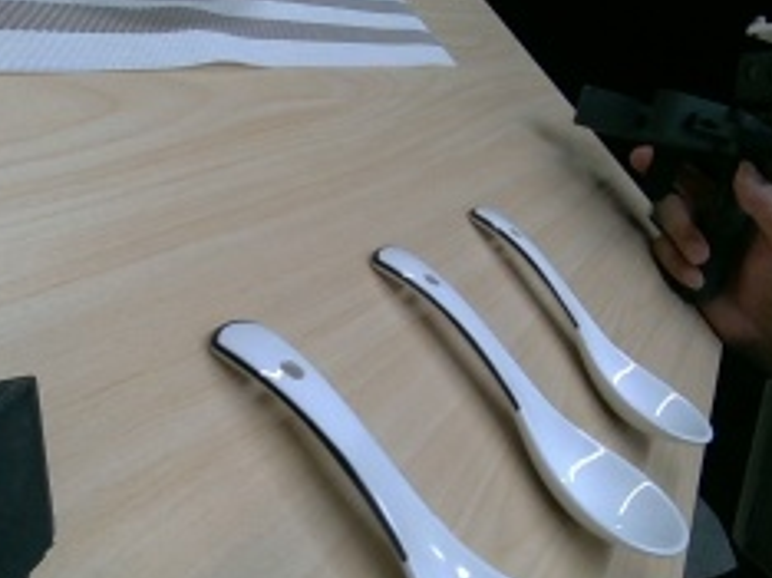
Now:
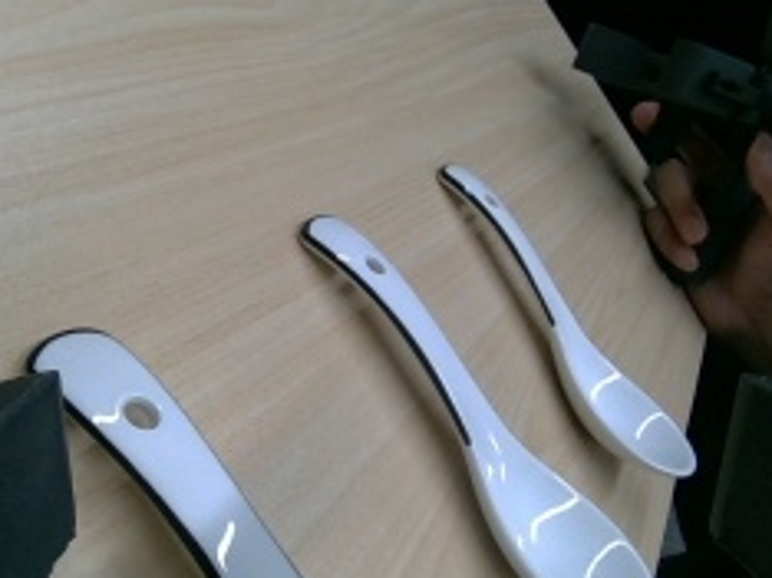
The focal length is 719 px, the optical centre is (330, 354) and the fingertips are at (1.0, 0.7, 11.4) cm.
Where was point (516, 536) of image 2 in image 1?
[561, 478]
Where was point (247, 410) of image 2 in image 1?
[352, 381]
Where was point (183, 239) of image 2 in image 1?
[292, 264]
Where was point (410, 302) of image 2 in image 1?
[462, 306]
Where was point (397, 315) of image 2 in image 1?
[453, 315]
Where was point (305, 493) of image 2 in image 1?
[400, 440]
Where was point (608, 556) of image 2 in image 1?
[639, 494]
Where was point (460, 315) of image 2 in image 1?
[501, 321]
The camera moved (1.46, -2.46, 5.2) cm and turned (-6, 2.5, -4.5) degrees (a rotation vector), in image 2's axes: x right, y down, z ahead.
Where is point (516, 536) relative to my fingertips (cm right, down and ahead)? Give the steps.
Match in image 1: (561, 478)
Lens distortion: small
Corrected for the turn = (561, 478) rotated by (6, -2.5, 4.5) degrees = (517, 417)
Disparity in y = 417 − 536 = -119 px
Pixels from centre = 417 − 354 = 63 px
Depth = (focal length × move down − pixels from centre × move ahead) ÷ disparity = (719 × (-2.46) − 63 × 5.2) ÷ (-119) = (-1768.74 − 327.6) ÷ (-119) = -2096.34 ÷ (-119) = 17.6 cm
Right of the camera = (x − centre x) × depth ÷ focal length = (516 − 330) × 17.6 ÷ 719 = 4.6 cm
Down from the camera = (y − centre y) × depth ÷ focal length = (536 − 354) × 17.6 ÷ 719 = 4.5 cm
Offset = (right, down, depth) − fingertips = (4.6, 4.5, 17.6) − (1.0, 0.7, 11.4) = (3.6, 3.8, 6.2) cm
Between the fingers? no
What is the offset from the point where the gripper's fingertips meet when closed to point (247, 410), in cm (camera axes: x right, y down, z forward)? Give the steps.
Match in image 1: (352, 381)
Lens distortion: small
Corrected for the turn = (352, 381) rotated by (6, -2.5, 4.5) degrees = (321, 306)
Disparity in y = 306 − 410 = -104 px
Pixels from centre = 306 − 354 = -48 px
Depth = (focal length × move down − pixels from centre × move ahead) ÷ disparity = (719 × (-2.46) − (-48) × 5.2) ÷ (-104) = (-1768.74 − (-249.6)) ÷ (-104) = -1519.14 ÷ (-104) = 14.6 cm
Right of the camera = (x − centre x) × depth ÷ focal length = (247 − 330) × 14.6 ÷ 719 = -1.7 cm
Down from the camera = (y − centre y) × depth ÷ focal length = (410 − 354) × 14.6 ÷ 719 = 1.1 cm
Offset = (right, down, depth) − fingertips = (-1.7, 1.1, 14.6) − (1.0, 0.7, 11.4) = (-2.7, 0.4, 3.2) cm
Between the fingers? no
